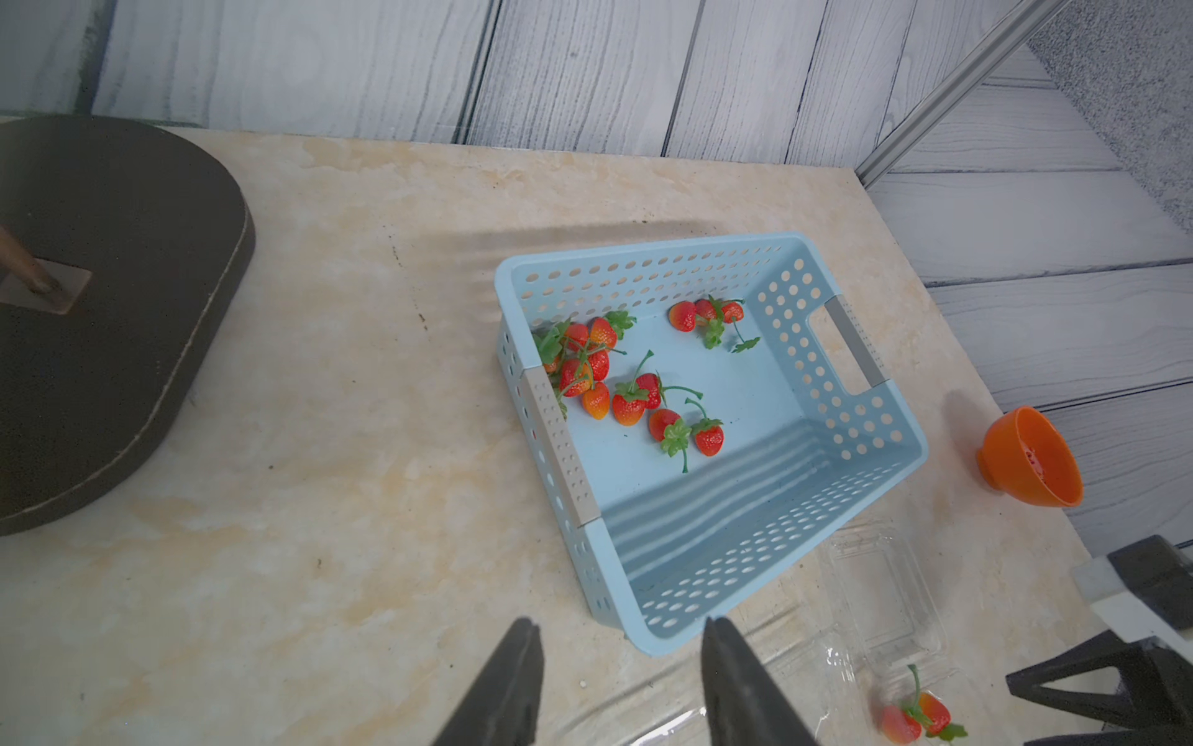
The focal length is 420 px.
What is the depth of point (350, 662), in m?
0.21
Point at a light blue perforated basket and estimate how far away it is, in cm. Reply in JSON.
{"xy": [677, 542], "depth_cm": 29.7}
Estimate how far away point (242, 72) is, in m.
0.27
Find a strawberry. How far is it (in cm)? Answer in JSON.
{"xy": [594, 400], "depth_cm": 29.9}
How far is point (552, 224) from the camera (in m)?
0.37
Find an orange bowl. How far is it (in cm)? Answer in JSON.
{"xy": [1025, 457], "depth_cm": 44.2}
